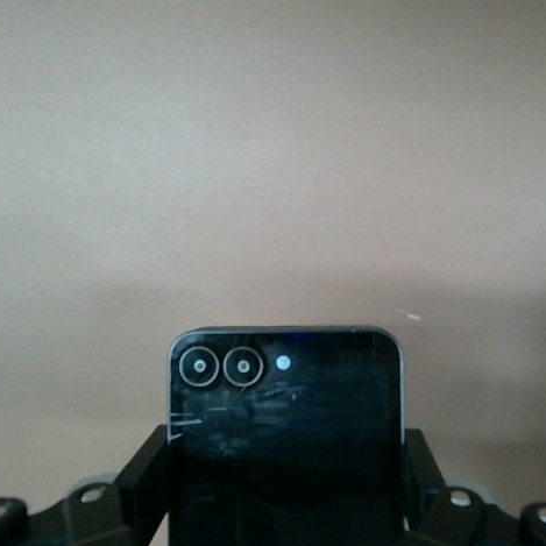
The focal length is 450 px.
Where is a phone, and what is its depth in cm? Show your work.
Pixel: (285, 416)
Edges: (169, 442), (403, 442)
Span in pixels = 403 - 169 = 234 px
Real span ≈ 7.2 cm
Depth = focal length * real span / span in pixels = 450 * 7.2 / 234 = 13.8 cm
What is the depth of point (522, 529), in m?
0.104
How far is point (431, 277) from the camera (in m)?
0.285
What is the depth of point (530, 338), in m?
0.289
